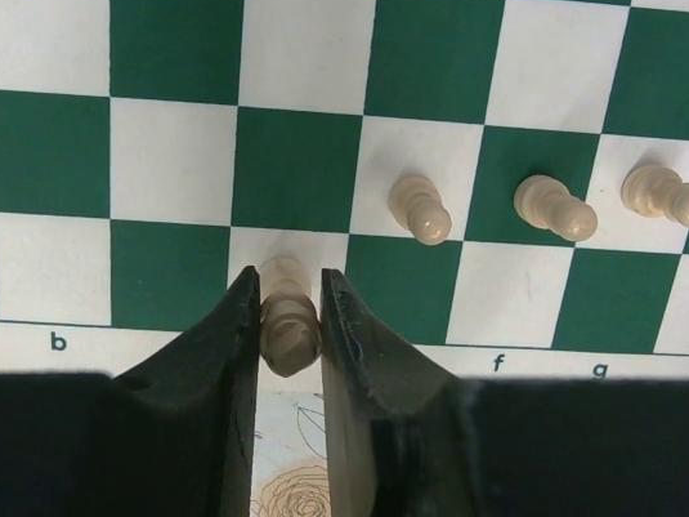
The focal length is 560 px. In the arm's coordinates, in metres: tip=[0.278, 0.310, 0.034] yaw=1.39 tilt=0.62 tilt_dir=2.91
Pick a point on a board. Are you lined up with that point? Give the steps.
Board: pixel (121, 90)
Going straight down, the gripper lands at: (293, 282)
Error right in the image ≈ -0.049 m
Error up in the image ≈ 0.050 m
Image right, in the arm's axes = (cos(yaw), sin(yaw)) = (cos(1.39), sin(1.39)) = (0.180, 0.984)
Image up, in the arm's axes = (-sin(yaw), cos(yaw)) = (-0.984, 0.180)
Move = error right × image right + error up × image up = -0.049 × (0.180, 0.984) + 0.050 × (-0.984, 0.180) = (-0.058, -0.039) m
New position = tip + move = (0.278, 0.310) + (-0.058, -0.039) = (0.220, 0.271) m
Length of the move = √((-0.058)² + (-0.039)²) = 0.070 m
Lined up (within 0.02 m)? 0.070 ≥ 0.02, so no
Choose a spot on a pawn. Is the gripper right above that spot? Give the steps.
Pawn: pixel (558, 213)
Going straight down, the gripper lands at: (293, 282)
Error right in the image ≈ 0.073 m
Error up in the image ≈ 0.015 m
Image right, in the arm's axes = (cos(yaw), sin(yaw)) = (cos(1.39), sin(1.39)) = (0.180, 0.984)
Image up, in the arm's axes = (-sin(yaw), cos(yaw)) = (-0.984, 0.180)
Move = error right × image right + error up × image up = 0.073 × (0.180, 0.984) + 0.015 × (-0.984, 0.180) = (-0.002, 0.075) m
New position = tip + move = (0.278, 0.310) + (-0.002, 0.075) = (0.276, 0.385) m
Length of the move = √((-0.002)² + 0.075²) = 0.075 m
Lined up (within 0.02 m)? 0.075 ≥ 0.02, so no
